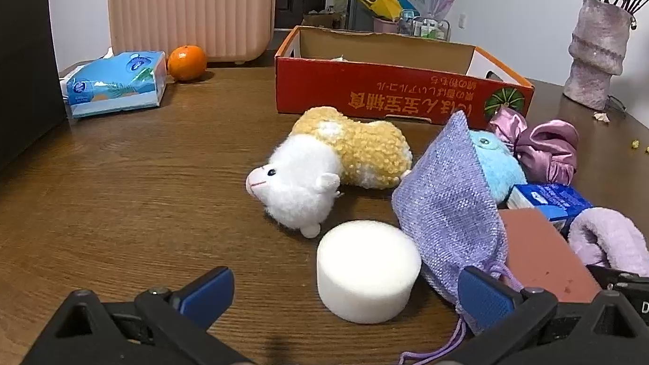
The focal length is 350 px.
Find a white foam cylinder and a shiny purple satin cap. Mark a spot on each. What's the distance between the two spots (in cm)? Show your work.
White foam cylinder: pixel (368, 271), depth ≈ 18.7 cm
Shiny purple satin cap: pixel (544, 145), depth ≈ 30.9 cm
Gap across the image ≈ 20.3 cm
Depth gap = 30.9 - 18.7 = 12.2 cm
Total distance = sqrt(gap across the image^2 + depth gap^2) = sqrt(20.3^2 + 12.2^2) = 23.7 cm
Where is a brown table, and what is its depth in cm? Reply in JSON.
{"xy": [126, 193], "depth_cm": 26.9}
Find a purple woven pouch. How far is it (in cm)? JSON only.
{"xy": [448, 211], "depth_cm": 19.7}
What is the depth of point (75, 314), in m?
0.070
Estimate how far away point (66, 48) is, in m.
2.264
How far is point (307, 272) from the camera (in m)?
0.223
